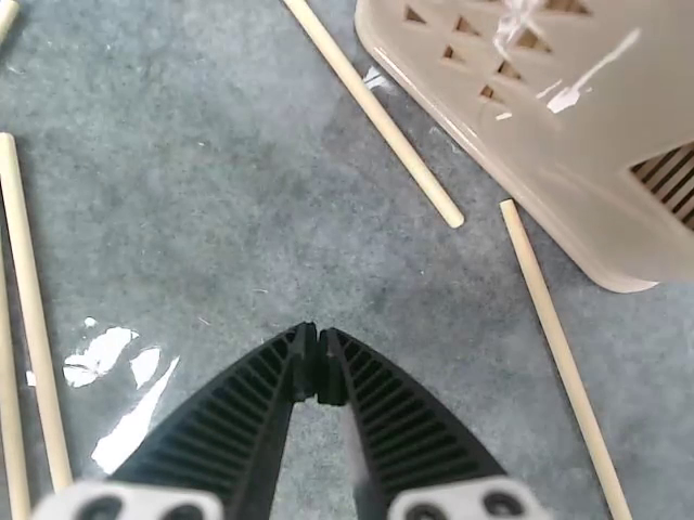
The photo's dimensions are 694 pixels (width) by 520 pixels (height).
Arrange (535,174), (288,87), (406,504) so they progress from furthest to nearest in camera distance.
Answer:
(288,87) → (535,174) → (406,504)

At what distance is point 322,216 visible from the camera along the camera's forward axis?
0.172 m

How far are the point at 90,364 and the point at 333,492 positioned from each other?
0.307ft

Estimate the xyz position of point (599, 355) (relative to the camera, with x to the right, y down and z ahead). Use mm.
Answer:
(85, 33, 173)

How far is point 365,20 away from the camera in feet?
0.545

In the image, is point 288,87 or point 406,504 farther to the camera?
point 288,87

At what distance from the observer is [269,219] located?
17.1 centimetres

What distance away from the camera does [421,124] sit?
17.5cm

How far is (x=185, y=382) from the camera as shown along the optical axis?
168 mm

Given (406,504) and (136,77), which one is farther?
(136,77)

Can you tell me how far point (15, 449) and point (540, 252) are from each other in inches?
7.55

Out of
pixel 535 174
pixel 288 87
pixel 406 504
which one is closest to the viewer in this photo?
pixel 406 504

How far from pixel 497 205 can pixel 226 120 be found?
100mm

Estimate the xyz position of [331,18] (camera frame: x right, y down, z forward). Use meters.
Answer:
(-0.010, -0.087, 0.176)

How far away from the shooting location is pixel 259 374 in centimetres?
11.1

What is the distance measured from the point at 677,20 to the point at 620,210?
0.065m

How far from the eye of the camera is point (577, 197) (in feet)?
0.471

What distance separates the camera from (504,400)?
17.1 cm

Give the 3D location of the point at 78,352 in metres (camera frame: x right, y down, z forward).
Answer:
(-0.095, 0.031, 0.167)

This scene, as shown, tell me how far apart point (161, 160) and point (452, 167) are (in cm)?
10.3

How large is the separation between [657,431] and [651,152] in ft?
0.381

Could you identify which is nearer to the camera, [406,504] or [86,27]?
[406,504]

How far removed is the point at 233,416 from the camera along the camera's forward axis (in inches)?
3.73
